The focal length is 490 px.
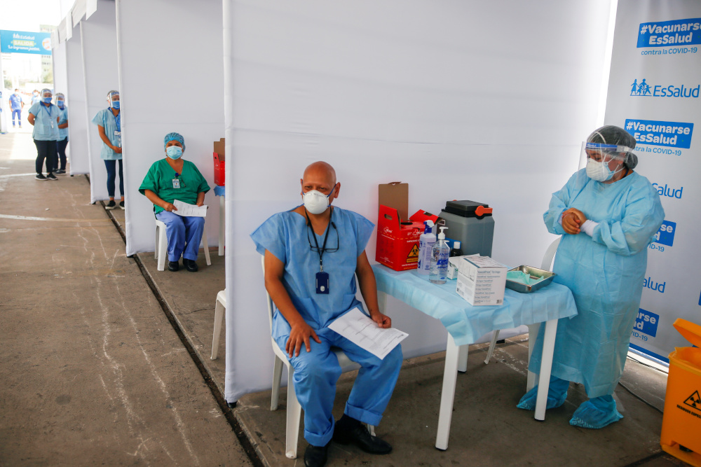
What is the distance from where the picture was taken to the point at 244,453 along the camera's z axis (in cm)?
206

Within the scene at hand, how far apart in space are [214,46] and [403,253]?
3.36 meters

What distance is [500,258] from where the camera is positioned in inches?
123

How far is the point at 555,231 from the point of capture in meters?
2.49

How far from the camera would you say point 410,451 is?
212 centimetres

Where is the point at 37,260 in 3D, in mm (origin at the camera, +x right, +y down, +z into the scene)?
(-2811, 239, 4395)

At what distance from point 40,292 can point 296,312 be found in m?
2.68

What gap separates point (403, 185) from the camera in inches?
102

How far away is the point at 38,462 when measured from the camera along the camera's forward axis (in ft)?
6.35

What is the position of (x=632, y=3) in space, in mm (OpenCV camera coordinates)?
(1728, -1408, 2996)

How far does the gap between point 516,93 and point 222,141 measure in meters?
2.86

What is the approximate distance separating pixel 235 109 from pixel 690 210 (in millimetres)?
2582

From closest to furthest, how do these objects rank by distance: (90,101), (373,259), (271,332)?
(271,332) → (373,259) → (90,101)

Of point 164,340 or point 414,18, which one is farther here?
point 164,340

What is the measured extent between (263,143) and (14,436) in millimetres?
1643

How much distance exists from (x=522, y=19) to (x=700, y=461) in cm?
238

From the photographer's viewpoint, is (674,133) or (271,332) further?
(674,133)

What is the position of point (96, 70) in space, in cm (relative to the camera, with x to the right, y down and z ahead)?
(-340, -219, 655)

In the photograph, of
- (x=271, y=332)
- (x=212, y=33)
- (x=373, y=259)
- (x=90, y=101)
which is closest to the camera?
(x=271, y=332)

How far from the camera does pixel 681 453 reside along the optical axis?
7.11 ft

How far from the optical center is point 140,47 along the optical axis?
4.36m

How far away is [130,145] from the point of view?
4.50 m
